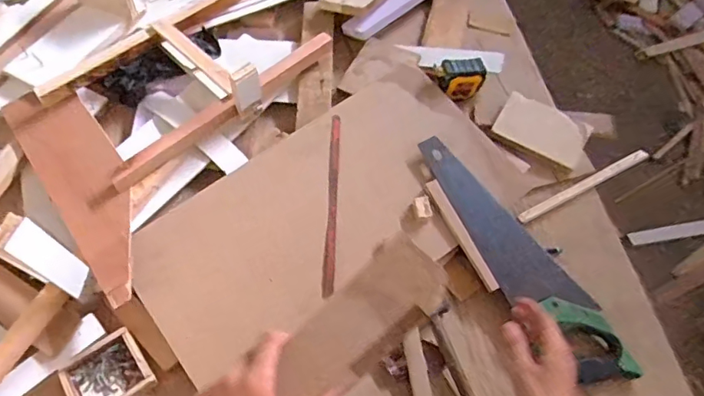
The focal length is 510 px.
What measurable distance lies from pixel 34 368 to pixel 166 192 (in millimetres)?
330

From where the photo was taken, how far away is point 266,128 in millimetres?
897

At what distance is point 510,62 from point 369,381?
0.70 m

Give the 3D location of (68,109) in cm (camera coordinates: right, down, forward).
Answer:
(-50.9, -16.1, 86.7)

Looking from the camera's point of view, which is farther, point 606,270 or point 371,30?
point 371,30

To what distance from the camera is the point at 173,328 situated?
2.290 feet

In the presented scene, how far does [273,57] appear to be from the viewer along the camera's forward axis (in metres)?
0.97

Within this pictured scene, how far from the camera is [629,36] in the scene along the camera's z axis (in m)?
2.19

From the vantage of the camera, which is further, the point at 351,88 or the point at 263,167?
the point at 351,88

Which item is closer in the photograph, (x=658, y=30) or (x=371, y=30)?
(x=371, y=30)

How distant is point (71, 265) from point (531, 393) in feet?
1.93

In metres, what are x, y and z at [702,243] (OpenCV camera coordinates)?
(1.158, 0.157, 1.869)

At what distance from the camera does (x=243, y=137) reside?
880 millimetres

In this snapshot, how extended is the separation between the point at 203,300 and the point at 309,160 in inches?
11.04

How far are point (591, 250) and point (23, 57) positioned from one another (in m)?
1.04

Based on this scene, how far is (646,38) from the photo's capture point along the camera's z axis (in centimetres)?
209.7

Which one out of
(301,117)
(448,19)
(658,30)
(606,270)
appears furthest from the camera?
(658,30)

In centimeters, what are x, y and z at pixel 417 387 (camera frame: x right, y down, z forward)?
(9.0, 26.8, 72.8)

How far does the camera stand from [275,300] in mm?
746

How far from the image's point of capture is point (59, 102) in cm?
86.6

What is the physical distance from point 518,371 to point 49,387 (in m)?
0.63

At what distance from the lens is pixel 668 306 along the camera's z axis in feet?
5.87

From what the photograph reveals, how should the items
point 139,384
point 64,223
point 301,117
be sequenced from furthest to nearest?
point 301,117 → point 64,223 → point 139,384
